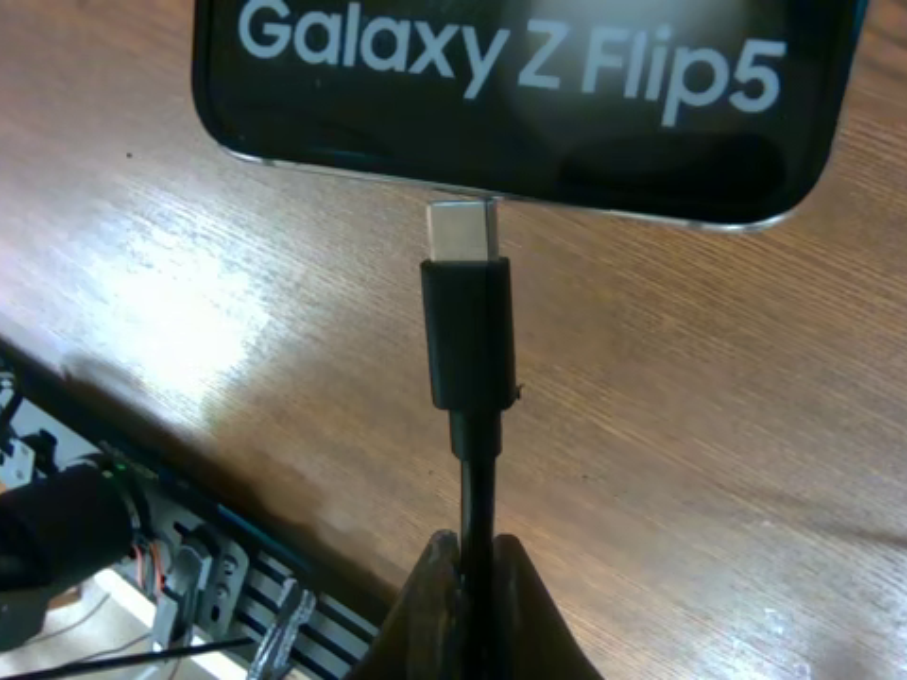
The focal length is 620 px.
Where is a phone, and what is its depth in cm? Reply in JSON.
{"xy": [637, 106], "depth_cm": 6.2}
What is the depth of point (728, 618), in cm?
28.0
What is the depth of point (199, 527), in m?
0.34
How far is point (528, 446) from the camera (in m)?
0.30
